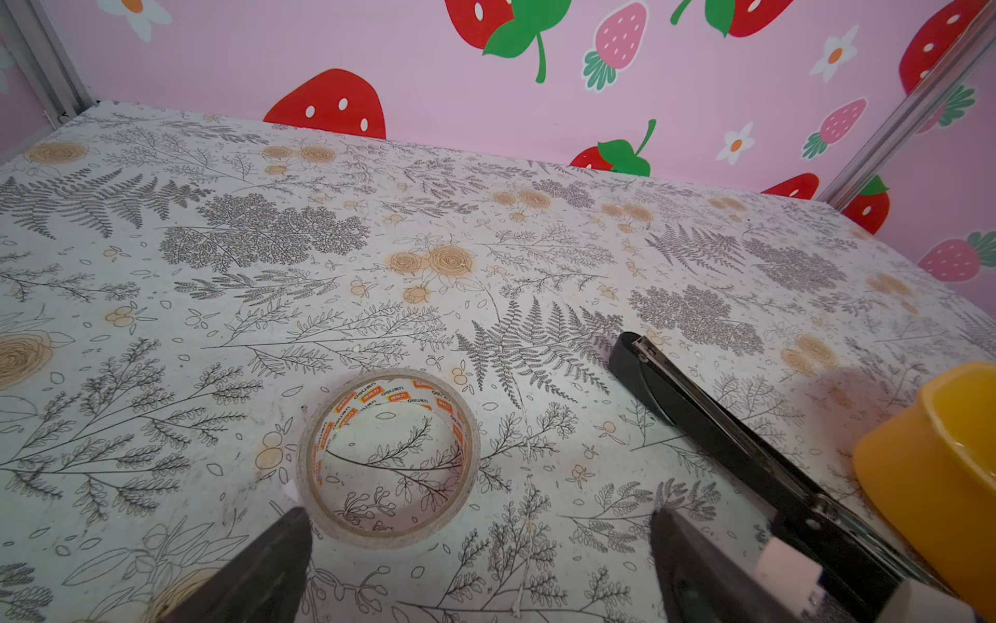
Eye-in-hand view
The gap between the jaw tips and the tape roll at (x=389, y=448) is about 4.8 inches.
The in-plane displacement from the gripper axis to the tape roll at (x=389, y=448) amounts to 2.1 inches to the left and 2.5 inches down.
